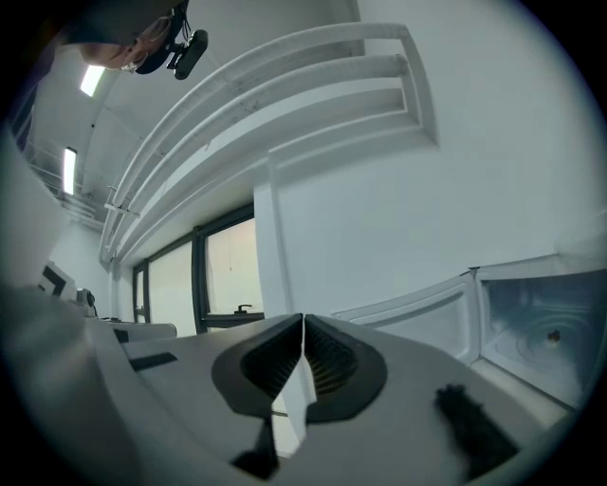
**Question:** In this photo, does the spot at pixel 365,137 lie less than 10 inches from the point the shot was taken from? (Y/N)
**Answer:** N

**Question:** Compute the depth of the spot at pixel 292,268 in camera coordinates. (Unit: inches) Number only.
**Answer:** 24.0

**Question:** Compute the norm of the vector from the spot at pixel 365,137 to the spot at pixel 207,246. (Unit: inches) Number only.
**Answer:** 58.6

